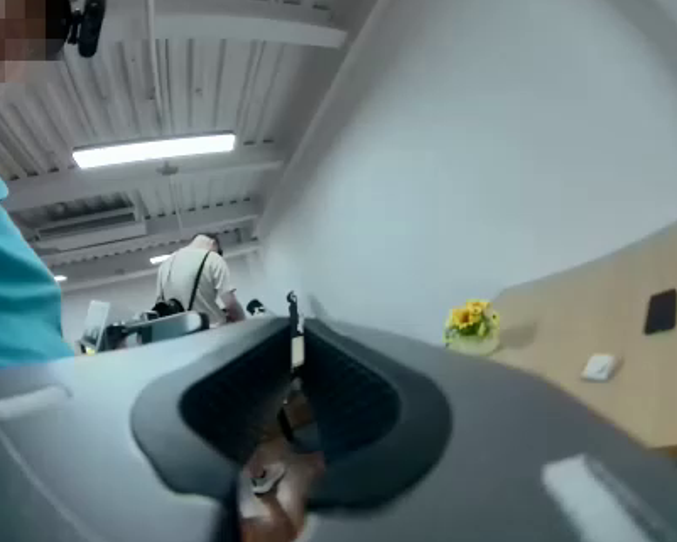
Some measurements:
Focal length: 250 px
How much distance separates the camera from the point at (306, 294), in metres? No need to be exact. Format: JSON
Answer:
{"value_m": 3.7}
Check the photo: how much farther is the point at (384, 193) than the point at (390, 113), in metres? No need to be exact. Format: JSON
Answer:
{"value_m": 0.4}
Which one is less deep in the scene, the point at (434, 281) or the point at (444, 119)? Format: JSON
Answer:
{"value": "point at (444, 119)"}
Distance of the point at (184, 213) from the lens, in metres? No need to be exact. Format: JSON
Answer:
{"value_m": 3.6}
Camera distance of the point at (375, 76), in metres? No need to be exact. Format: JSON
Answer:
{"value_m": 1.4}
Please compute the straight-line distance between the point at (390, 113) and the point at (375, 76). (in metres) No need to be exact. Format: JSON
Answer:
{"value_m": 0.3}
